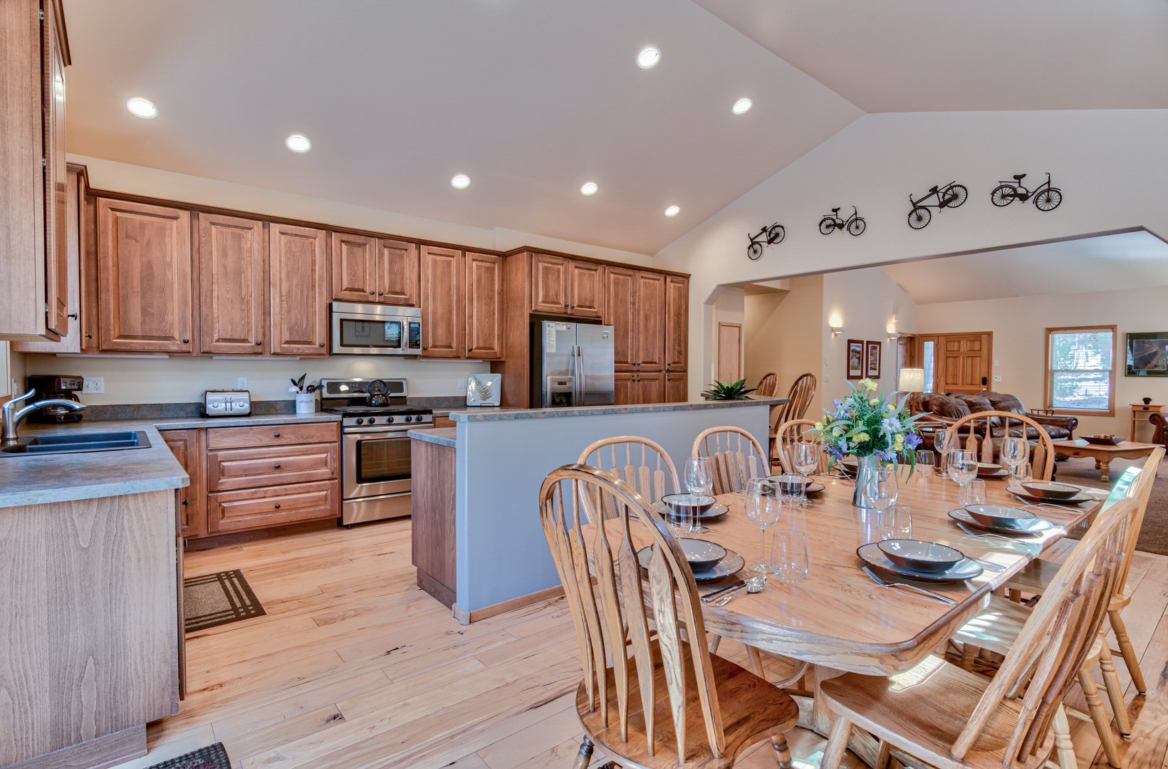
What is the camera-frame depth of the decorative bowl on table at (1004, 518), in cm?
168.7
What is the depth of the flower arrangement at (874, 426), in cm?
177.4
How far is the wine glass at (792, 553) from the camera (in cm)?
126.7
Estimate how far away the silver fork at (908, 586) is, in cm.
118.3
